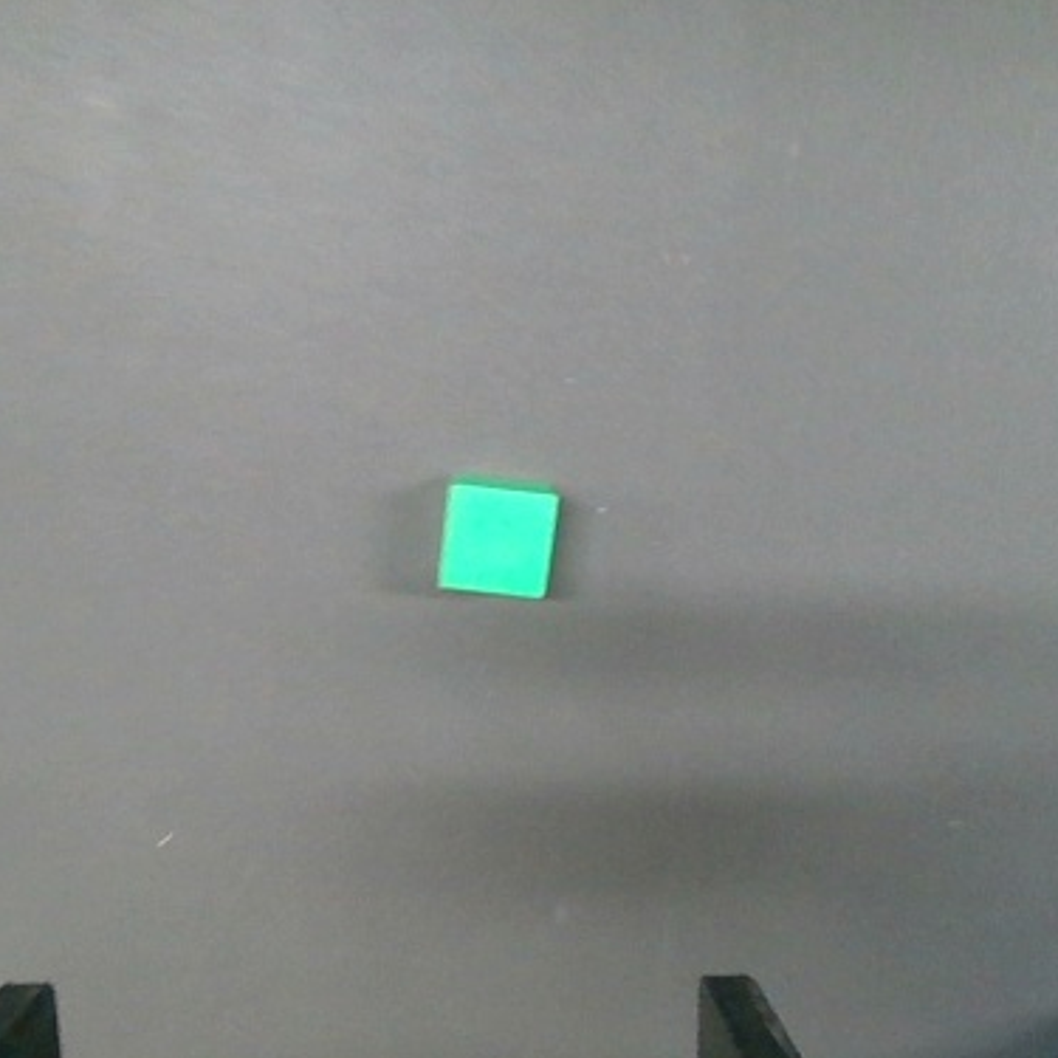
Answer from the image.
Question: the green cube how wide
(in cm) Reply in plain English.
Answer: That'd be about 3.7 cm.

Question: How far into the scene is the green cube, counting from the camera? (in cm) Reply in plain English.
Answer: The green cube sits about 36.5 cm away.

